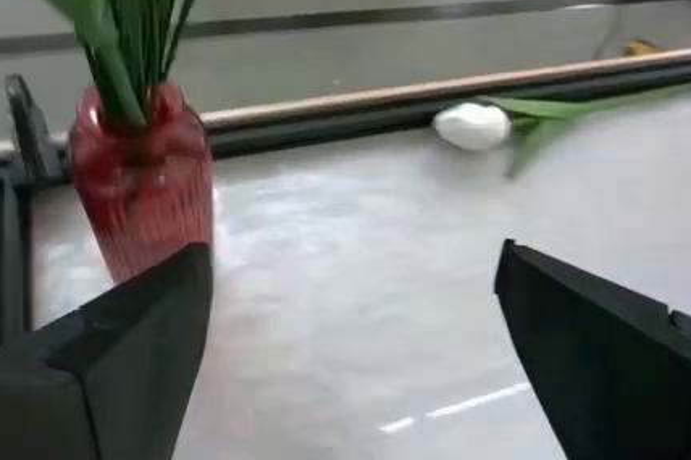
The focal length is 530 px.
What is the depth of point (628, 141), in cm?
38.4
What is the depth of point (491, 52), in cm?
179.3
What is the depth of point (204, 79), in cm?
156.1
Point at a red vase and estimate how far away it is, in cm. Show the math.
Position in the image: (139, 167)
Endpoints: (80, 195), (207, 143)
Apparent size = sqrt((207 - 80)^2 + (195 - 143)^2) = 137 px
Actual size: about 4.8 cm
Distance = focal length * actual size / apparent size = 530 * 4.8 / 137 = 18.6 cm
